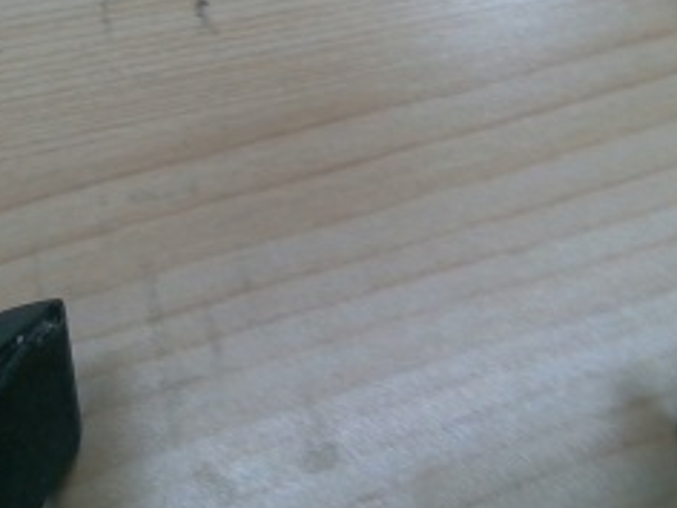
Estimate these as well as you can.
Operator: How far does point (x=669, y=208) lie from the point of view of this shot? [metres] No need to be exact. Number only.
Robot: 0.12
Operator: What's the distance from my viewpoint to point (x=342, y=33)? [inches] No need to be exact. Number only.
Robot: 5
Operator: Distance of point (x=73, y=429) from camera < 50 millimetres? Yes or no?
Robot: no
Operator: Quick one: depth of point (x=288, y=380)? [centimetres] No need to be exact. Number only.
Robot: 10
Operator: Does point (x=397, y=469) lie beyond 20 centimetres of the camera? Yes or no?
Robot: no
